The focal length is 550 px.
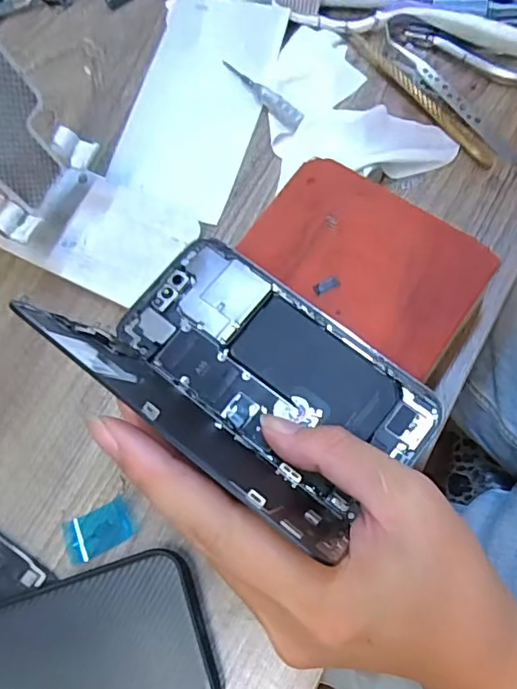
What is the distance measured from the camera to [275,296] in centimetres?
26.4

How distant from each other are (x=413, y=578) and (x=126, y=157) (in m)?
0.301

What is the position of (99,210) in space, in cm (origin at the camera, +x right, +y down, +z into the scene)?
(-8.8, -7.3, 35.0)

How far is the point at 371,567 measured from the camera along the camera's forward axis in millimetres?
173

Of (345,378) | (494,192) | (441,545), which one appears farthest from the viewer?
(494,192)

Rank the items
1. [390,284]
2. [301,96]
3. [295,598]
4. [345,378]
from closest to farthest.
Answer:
[295,598] < [345,378] < [390,284] < [301,96]

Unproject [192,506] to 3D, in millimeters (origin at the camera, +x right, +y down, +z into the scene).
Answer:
(-20, 53, 173)

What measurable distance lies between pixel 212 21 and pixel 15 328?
0.763 feet

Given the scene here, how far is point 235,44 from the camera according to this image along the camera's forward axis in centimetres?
38.8

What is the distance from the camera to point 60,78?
40.3 centimetres

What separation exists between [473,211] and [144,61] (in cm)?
23.5

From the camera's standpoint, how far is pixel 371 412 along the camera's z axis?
0.772ft

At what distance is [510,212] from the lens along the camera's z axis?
0.321 metres

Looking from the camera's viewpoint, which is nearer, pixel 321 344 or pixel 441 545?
pixel 441 545

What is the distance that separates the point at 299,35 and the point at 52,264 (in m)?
0.214

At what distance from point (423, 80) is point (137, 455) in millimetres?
303

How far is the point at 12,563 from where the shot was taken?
276mm

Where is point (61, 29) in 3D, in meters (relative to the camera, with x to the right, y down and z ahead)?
(-0.123, -0.200, 0.421)

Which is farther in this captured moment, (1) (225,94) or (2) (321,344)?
(1) (225,94)

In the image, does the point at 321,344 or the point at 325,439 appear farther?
the point at 321,344

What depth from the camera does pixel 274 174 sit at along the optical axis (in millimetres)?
354

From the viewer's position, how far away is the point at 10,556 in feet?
0.912

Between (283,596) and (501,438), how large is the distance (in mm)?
367
